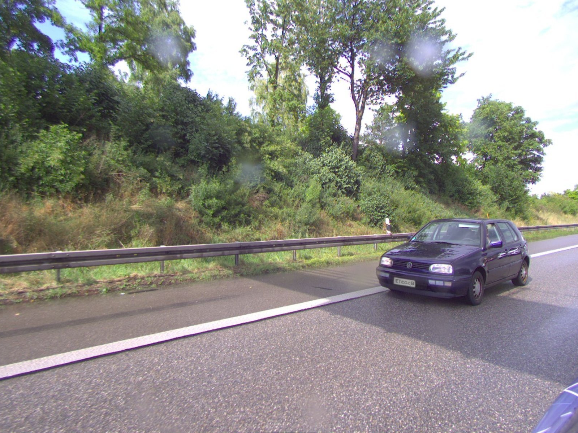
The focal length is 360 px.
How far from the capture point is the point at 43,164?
416 inches

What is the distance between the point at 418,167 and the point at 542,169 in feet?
65.0

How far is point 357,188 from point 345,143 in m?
3.49

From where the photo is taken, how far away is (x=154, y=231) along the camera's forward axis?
10.5 metres

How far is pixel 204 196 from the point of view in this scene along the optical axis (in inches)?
488

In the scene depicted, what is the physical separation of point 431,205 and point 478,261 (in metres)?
18.8

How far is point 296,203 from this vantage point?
1606 centimetres

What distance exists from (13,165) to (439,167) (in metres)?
28.4

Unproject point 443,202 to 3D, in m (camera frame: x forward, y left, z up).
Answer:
(25.95, -11.13, 0.99)

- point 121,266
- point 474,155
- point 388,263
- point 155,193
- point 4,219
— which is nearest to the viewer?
point 388,263

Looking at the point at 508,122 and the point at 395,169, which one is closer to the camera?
the point at 395,169

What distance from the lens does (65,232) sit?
933 centimetres

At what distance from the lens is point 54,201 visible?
10328mm

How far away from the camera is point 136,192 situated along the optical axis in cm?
1211

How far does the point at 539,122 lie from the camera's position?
34287mm

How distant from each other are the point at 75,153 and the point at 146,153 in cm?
289

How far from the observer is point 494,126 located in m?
33.8

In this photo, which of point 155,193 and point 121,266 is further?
point 155,193

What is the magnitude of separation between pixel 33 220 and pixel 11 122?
3718mm

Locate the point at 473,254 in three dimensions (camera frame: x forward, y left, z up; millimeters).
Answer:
(5912, -3036, -597)

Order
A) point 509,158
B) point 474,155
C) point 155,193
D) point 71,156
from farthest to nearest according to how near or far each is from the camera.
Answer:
point 474,155 → point 509,158 → point 155,193 → point 71,156

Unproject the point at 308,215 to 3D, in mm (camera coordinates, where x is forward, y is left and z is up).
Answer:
(14956, -803, 38)

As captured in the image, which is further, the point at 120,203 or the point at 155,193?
the point at 155,193
